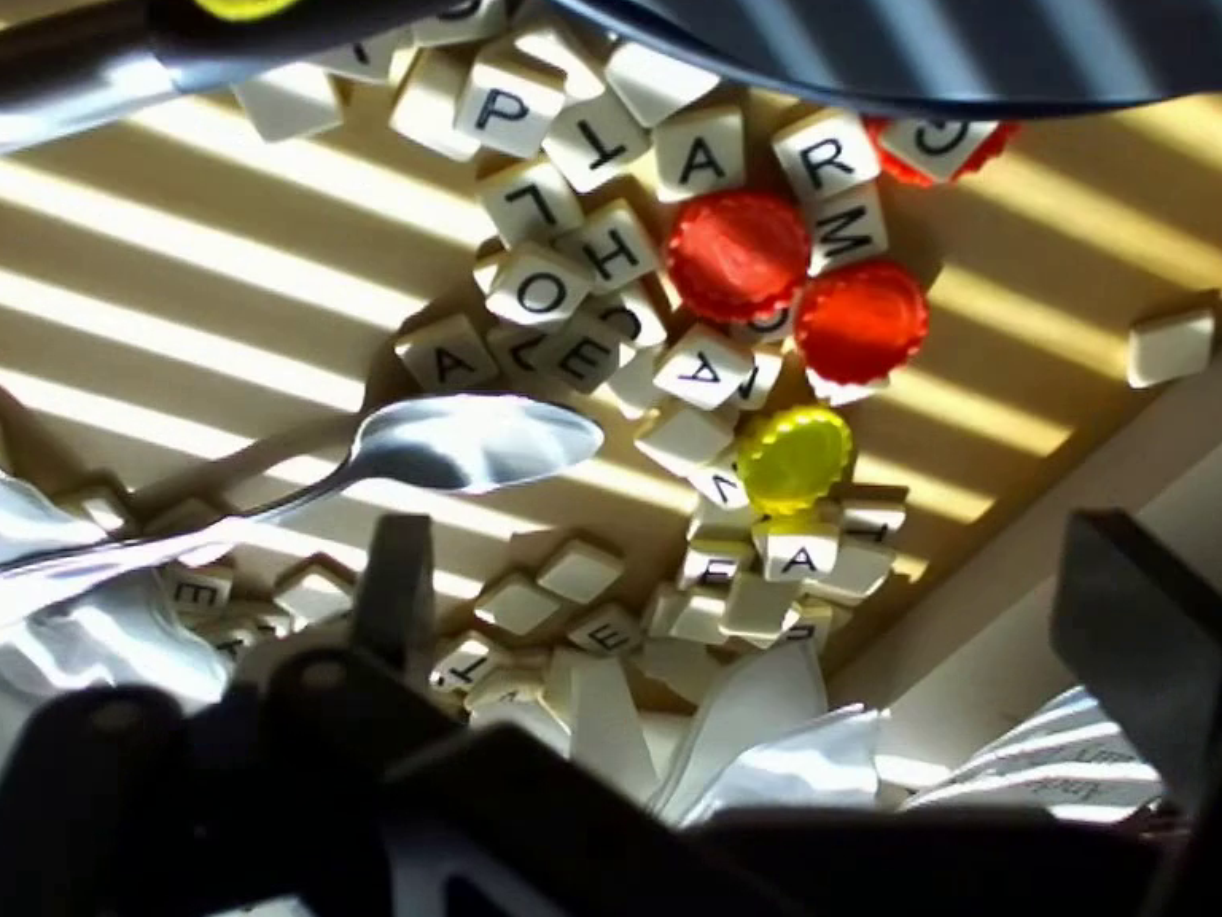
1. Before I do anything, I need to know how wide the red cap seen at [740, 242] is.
3.1 cm
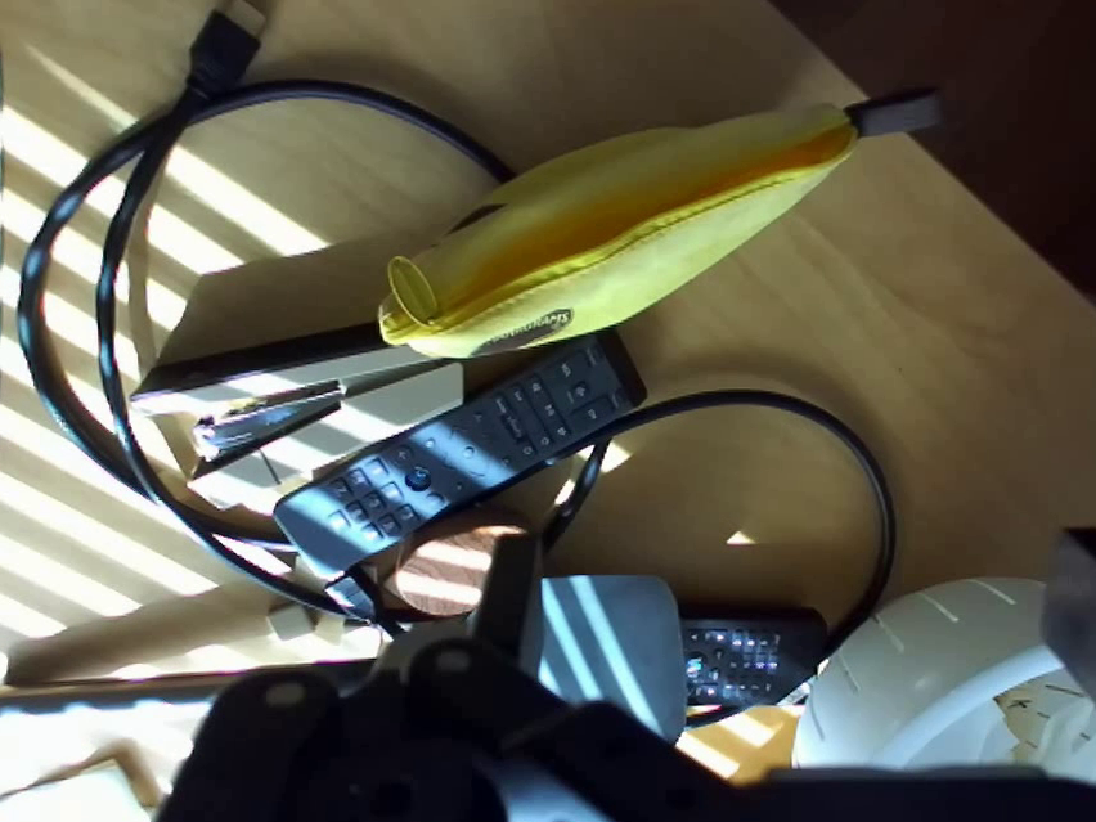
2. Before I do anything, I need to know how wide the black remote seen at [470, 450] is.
4.3 cm
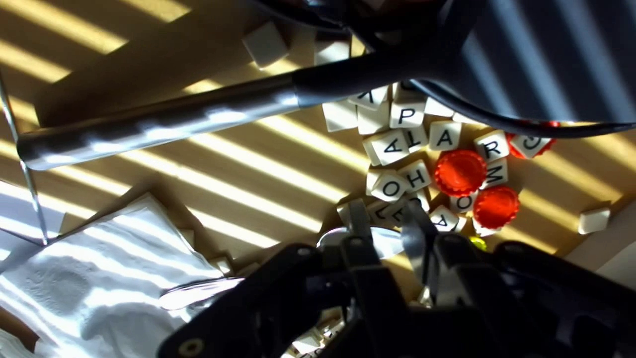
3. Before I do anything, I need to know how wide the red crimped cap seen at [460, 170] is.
3.2 cm
